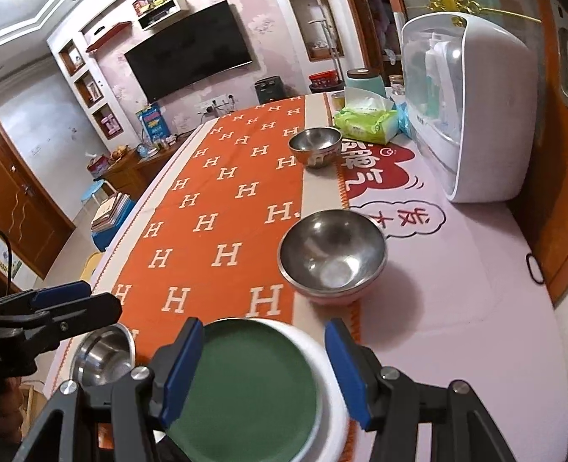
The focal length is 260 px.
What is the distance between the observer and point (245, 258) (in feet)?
1.295

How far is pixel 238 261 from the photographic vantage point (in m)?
0.393

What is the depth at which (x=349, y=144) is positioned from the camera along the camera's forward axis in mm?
566

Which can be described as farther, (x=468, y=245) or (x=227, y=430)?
(x=468, y=245)

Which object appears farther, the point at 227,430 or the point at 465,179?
the point at 465,179

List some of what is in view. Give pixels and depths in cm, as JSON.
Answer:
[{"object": "small steel bowl", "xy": [102, 359], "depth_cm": 29.1}]

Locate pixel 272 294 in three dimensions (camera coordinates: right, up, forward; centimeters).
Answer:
(-1.5, -8.4, 33.5)

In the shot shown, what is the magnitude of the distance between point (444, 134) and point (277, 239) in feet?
1.004

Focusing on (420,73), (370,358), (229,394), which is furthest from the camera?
(420,73)

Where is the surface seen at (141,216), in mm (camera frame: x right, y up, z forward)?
(-368, 44, 599)

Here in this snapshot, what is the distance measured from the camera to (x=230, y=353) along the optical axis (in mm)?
252

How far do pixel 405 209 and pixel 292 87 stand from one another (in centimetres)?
202.7

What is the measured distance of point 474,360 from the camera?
0.654 feet

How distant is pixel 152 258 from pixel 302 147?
380 mm

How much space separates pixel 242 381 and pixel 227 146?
66.8cm

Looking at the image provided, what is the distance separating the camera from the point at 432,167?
1.370 ft

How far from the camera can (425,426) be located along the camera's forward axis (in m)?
0.171

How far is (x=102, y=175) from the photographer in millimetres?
2122
